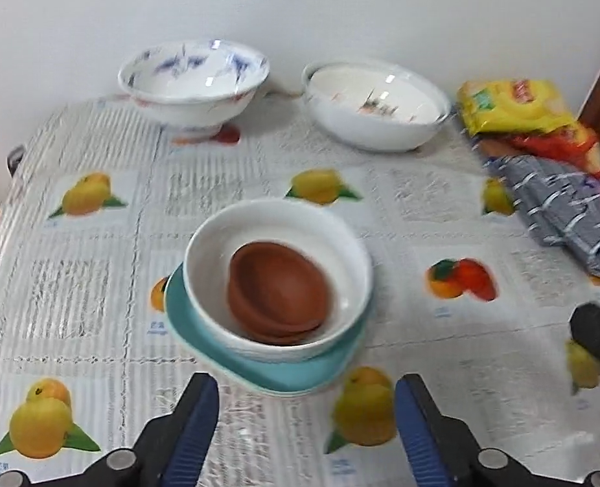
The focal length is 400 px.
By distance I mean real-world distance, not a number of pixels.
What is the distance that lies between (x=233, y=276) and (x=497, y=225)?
34.0 cm

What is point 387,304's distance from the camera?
0.34 m

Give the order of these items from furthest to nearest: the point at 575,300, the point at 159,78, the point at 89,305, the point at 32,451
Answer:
the point at 159,78
the point at 575,300
the point at 89,305
the point at 32,451

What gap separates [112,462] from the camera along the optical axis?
7.1 cm

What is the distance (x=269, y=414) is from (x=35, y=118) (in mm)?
560

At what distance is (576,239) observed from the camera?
14.76 inches

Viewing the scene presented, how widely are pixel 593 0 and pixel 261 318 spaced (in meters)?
0.77

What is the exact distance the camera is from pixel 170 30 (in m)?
0.47

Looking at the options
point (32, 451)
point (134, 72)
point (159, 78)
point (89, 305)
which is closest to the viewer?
point (32, 451)

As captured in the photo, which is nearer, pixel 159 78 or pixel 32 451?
pixel 32 451

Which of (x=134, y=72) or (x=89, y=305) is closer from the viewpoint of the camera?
(x=89, y=305)

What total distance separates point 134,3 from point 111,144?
201 millimetres

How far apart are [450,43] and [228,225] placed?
49.8cm

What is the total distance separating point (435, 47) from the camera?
21.60 inches

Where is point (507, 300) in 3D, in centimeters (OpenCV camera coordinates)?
(20.8, 5.4, 35.8)

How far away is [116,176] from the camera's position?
399 millimetres

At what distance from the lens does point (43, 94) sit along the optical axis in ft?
1.57

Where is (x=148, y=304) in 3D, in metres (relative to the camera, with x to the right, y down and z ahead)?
(-0.122, 0.047, 0.302)

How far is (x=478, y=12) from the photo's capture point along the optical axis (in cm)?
50.4

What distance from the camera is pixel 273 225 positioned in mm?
293

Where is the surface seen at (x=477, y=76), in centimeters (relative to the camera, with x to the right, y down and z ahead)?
(29.9, -29.3, 59.2)

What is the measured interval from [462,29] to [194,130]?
1.440 ft

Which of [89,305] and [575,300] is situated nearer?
[89,305]
